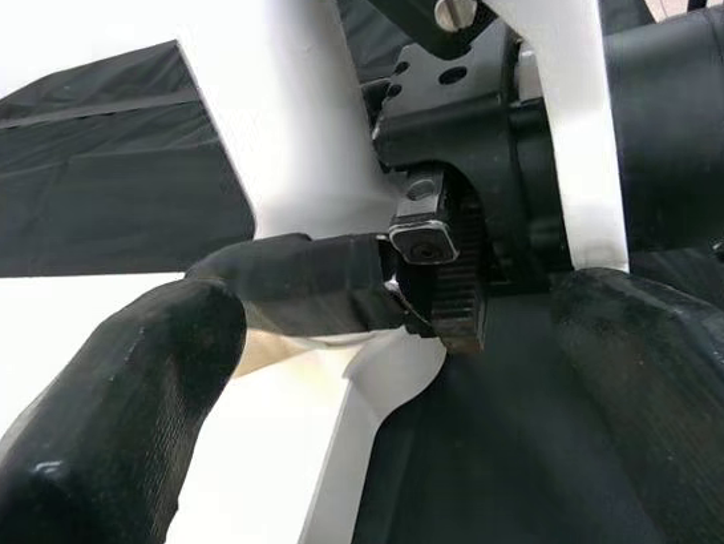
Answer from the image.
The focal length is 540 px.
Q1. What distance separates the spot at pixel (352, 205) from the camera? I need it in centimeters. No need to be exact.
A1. 13 cm.

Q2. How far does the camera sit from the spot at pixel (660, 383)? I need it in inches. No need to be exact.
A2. 3 in.

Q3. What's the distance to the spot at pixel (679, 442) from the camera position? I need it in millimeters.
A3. 65 mm.

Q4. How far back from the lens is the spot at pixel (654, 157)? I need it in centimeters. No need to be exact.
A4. 10 cm.

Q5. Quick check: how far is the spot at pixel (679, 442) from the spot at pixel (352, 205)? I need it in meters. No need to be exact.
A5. 0.08 m.

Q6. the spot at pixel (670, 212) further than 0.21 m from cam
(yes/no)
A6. No.

